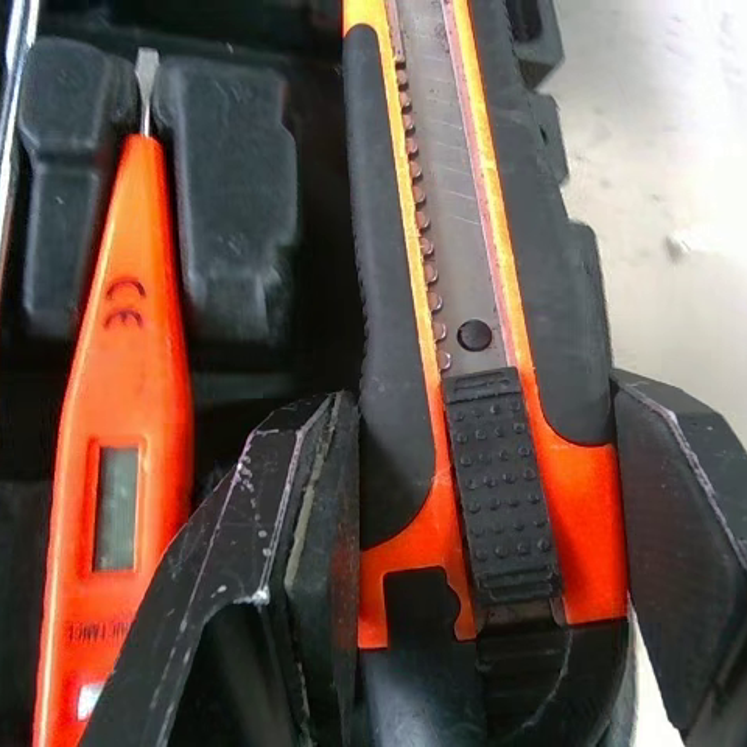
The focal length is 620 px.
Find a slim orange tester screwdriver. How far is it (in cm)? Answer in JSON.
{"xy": [114, 467], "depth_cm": 8.1}
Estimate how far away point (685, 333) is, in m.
0.134
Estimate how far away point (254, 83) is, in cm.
10.6
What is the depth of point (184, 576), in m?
0.062
